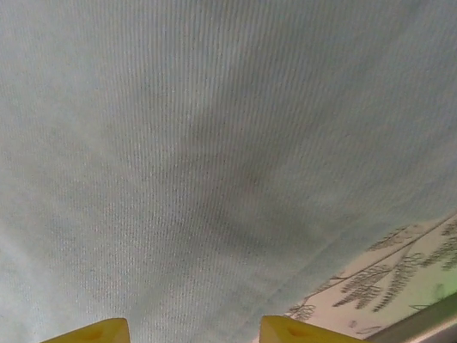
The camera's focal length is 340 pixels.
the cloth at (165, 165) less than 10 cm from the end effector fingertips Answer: Yes.
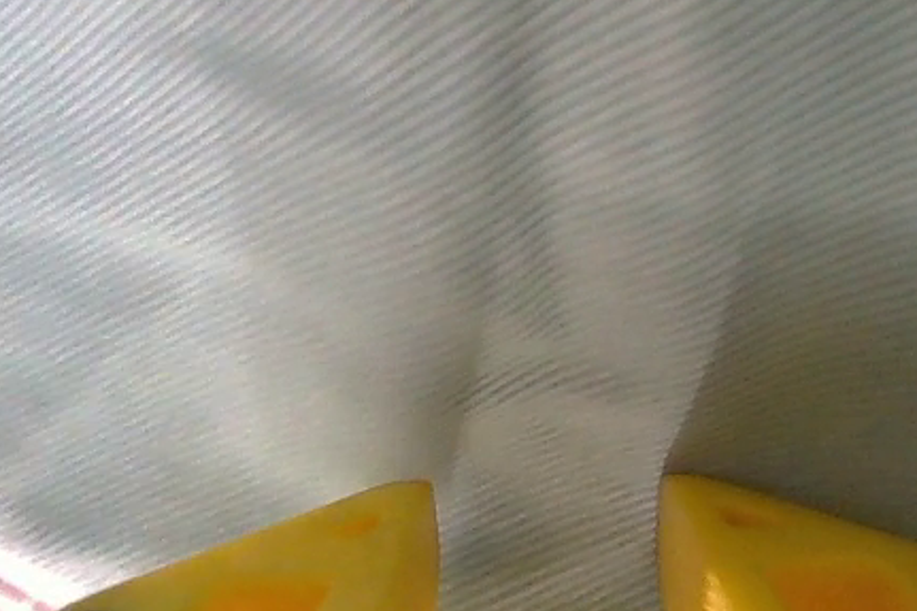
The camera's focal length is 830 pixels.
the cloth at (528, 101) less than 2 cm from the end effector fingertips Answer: No.
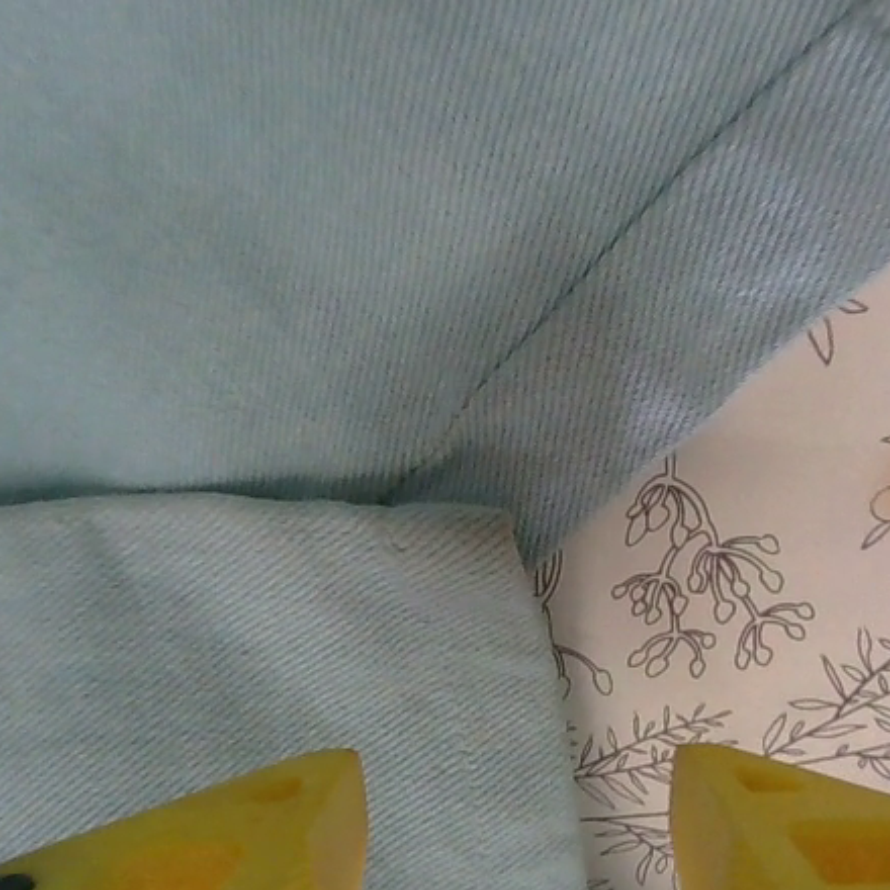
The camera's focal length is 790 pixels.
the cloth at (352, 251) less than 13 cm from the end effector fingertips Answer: Yes.
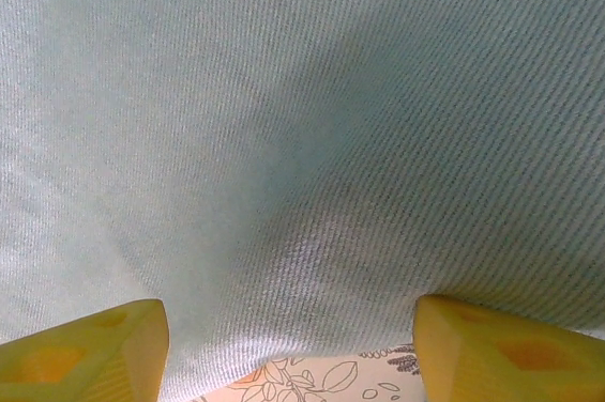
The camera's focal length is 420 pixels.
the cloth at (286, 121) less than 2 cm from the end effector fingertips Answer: No.
